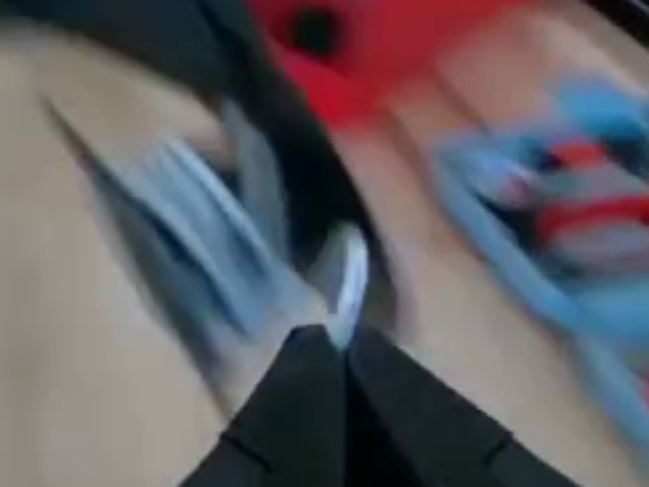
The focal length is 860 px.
What is the distance between the camera and the surface at column 583, row 443? Report lengths in centimetres. Reply in plain English.
Answer:
The camera is 33.3 cm from the surface at column 583, row 443.
Does the gap between the lens and the surface at column 440, row 83 exceed 29 cm?
Answer:
yes
Which of these is closer to the viewer: the surface at column 602, row 432 or the surface at column 291, row 341? Reply in plain English.
Answer:
The surface at column 291, row 341 is nearer the lens.
what's the real distance the surface at column 1, row 67 to the surface at column 583, row 443
Report lengths in centimetres. Reply in plain English.
Answer:
That's roughly 40.7 cm.
What depth would a depth sensor at the camera report for the surface at column 410, row 262? Report lengths in centimetres. Reply in plain English.
Answer:
About 40.7 cm.
camera to the surface at column 1, row 67 distance pls
Report lengths in centimetres. Reply in plain English.
Answer:
Close to 53.4 cm.
How far into the scene is the surface at column 387, row 184, counting from the camera? Report lengths in centimetres. Reply in plain English.
Answer:
Roughly 45.1 cm from the viewpoint.
